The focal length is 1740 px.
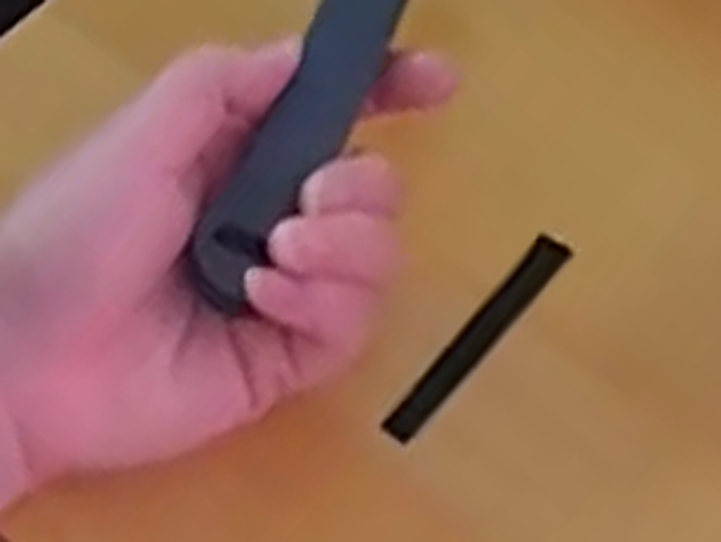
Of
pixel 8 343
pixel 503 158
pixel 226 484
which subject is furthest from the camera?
pixel 503 158

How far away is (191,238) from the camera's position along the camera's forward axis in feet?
1.324

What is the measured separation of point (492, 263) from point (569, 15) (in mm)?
91

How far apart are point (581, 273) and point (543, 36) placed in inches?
3.08

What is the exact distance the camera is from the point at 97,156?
1.289 feet

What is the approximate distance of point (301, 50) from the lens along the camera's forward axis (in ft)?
1.383

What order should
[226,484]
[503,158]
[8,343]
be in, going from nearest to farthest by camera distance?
[8,343]
[226,484]
[503,158]

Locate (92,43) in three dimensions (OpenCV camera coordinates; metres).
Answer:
(-0.076, -0.065, 0.492)

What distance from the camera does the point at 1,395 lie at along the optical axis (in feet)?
1.245

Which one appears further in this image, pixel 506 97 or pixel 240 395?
pixel 506 97

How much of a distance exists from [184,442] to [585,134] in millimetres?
153

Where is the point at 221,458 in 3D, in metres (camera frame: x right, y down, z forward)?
(-0.033, 0.045, 0.421)

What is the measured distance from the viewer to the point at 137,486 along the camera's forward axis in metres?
0.415

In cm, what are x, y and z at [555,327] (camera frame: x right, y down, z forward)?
(5.0, 1.4, 45.1)

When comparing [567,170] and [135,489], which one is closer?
[135,489]

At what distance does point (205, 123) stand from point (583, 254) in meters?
0.115

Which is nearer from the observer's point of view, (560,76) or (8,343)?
(8,343)

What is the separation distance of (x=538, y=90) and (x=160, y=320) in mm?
145

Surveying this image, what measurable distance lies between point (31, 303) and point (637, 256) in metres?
0.170

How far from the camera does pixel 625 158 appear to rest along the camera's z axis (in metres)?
0.487

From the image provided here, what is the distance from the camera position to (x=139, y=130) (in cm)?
39.8

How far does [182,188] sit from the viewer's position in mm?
404

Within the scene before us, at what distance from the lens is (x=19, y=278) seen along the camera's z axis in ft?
1.256
